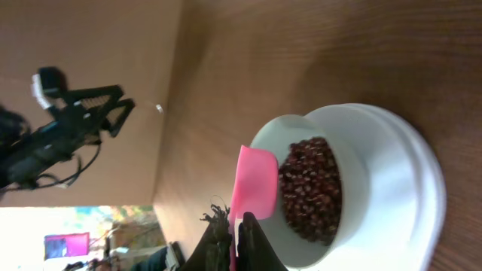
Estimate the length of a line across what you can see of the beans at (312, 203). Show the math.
Physical size ≈ 8.8 cm
Opposite edges: (303, 140), (318, 240)
Size in pixels = √((318 − 303)² + (240 − 140)²) = 101 px
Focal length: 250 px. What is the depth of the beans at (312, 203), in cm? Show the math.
Distance = focal length × physical size / size in pixels = 250 × 8.8 / 101 = 21.8 cm
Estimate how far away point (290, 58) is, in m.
0.336
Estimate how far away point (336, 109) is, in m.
0.215
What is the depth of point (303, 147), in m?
0.231
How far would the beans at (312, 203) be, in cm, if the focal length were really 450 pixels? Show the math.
Distance = focal length × physical size / size in pixels = 450 × 8.8 / 101 = 39.2 cm
